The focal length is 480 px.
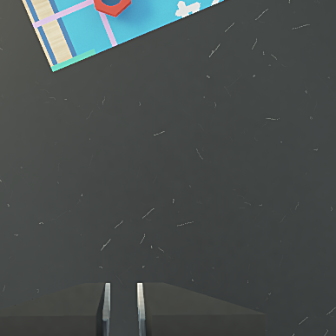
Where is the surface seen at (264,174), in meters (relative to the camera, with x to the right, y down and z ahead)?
(0.074, 0.005, 0.372)

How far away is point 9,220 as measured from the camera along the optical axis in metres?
0.365

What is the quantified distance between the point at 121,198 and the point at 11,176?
0.283 ft

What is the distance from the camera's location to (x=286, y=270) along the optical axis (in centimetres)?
38.9

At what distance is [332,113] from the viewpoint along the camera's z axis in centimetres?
36.7

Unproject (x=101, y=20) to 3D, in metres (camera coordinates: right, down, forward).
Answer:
(-0.048, -0.107, 0.341)

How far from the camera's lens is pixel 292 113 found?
1.196 feet

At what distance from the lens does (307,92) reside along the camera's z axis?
14.27 inches

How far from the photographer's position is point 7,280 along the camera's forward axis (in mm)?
374

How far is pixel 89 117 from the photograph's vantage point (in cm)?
35.4

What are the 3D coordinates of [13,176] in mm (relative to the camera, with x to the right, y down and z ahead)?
(-118, 7, 359)

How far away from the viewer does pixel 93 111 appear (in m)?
0.354

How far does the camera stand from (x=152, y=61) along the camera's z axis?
1.147ft
